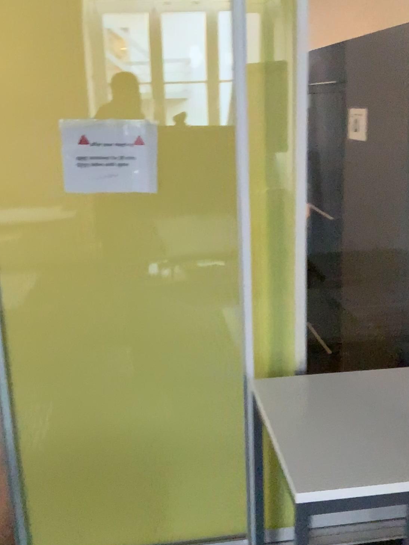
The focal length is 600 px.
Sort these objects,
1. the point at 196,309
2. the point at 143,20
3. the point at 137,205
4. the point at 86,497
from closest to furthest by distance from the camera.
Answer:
the point at 143,20
the point at 137,205
the point at 196,309
the point at 86,497

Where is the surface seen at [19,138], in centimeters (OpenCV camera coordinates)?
(-57, -41, 183)

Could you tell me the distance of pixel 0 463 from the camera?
276 centimetres

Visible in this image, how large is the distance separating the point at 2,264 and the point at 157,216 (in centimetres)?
51

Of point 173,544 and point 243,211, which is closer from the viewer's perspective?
point 243,211

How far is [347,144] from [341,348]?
39.1 inches

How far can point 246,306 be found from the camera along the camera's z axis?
2019 millimetres

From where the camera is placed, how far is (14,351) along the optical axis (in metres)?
2.03

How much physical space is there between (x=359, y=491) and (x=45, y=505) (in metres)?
1.23

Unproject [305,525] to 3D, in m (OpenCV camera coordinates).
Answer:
(0.30, 0.75, 1.82)

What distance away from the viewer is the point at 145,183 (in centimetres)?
190

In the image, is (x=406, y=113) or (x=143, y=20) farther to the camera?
(x=406, y=113)

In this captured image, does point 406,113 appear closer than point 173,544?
Yes

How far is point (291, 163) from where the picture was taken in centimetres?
195

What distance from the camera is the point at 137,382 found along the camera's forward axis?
6.90 ft

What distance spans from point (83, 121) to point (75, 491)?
4.27ft

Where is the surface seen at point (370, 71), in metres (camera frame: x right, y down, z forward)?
(0.68, -0.83, 2.41)

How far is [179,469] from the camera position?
87.5 inches

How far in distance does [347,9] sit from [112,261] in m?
3.14

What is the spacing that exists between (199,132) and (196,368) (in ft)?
2.66

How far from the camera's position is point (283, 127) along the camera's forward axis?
75.6 inches

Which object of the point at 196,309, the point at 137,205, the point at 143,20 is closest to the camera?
the point at 143,20

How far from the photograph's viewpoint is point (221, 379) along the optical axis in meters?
2.14
